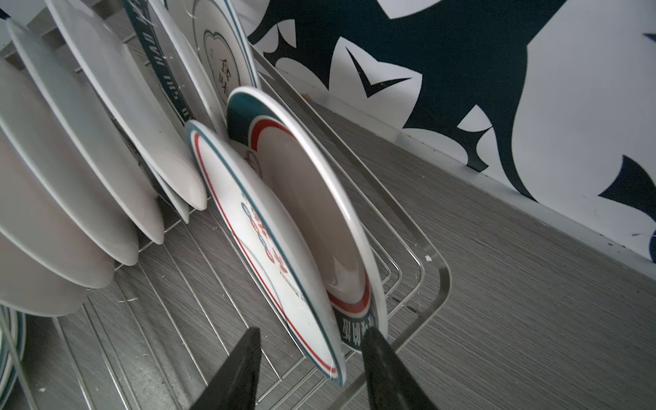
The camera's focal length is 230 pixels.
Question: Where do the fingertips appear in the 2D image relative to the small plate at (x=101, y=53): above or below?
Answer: below

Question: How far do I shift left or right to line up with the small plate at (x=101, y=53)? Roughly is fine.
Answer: 128 millimeters to the left

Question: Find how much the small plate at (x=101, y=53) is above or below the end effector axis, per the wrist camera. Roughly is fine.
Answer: 103 millimeters up

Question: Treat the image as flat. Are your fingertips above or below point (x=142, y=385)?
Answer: above

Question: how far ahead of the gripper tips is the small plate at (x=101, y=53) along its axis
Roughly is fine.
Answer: about 104 millimeters

